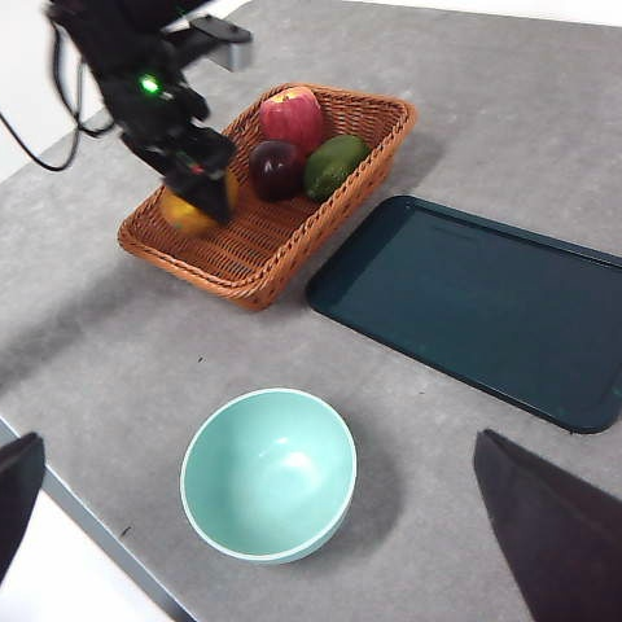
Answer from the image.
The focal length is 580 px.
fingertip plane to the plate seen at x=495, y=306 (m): 0.346
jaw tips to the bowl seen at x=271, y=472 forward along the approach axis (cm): 25.8
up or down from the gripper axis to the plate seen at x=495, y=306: down
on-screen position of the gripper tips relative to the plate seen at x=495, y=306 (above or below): below
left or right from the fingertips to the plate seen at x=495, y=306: right
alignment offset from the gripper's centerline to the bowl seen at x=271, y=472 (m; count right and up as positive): [0.009, -0.199]
